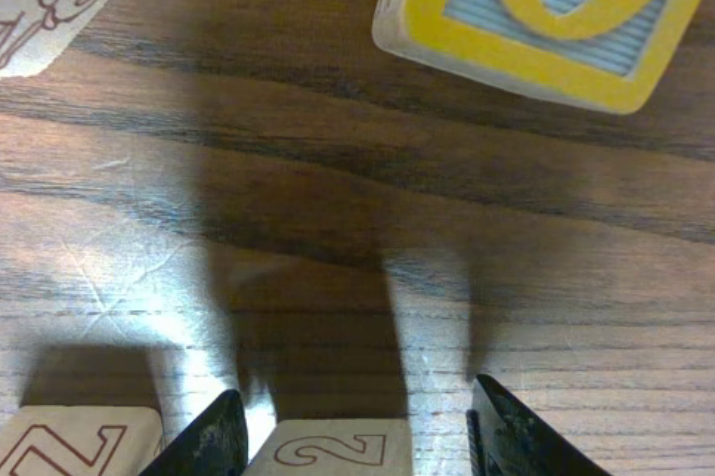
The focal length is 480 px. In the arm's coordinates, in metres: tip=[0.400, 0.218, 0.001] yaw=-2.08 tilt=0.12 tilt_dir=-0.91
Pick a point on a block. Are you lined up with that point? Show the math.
Block: at (328, 469)
Spot straight below the gripper: (344, 427)
Gap right in the image ≈ -0.003 m
Gap up in the image ≈ 0.002 m
Image right, in the arm's axes = (cos(yaw), sin(yaw)) = (cos(-2.08), sin(-2.08)) = (-0.487, -0.873)
Image up, in the arm's axes = (-sin(yaw), cos(yaw)) = (0.873, -0.487)
Move = gap right × image right + gap up × image up = -0.003 × (-0.487, -0.873) + 0.002 × (0.873, -0.487) = (0.003, 0.002) m
Target = tip + move = (0.400, 0.218) + (0.003, 0.002) = (0.403, 0.220) m
Distance to move = √(0.003² + 0.002²) = 0.004 m
Lined up (within 0.02 m)? 0.004 < 0.02, so yes
